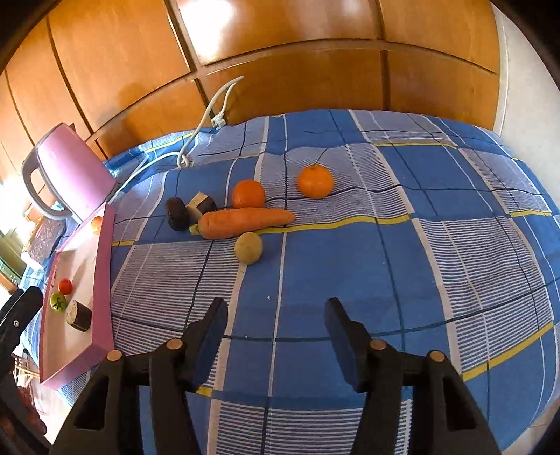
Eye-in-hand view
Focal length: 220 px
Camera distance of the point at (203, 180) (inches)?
11.4 in

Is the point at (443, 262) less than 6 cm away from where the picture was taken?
no

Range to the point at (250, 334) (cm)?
15.0 cm

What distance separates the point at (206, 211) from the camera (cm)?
23.3 cm

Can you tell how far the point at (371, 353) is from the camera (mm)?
68 mm

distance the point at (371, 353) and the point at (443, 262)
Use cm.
13.6 cm

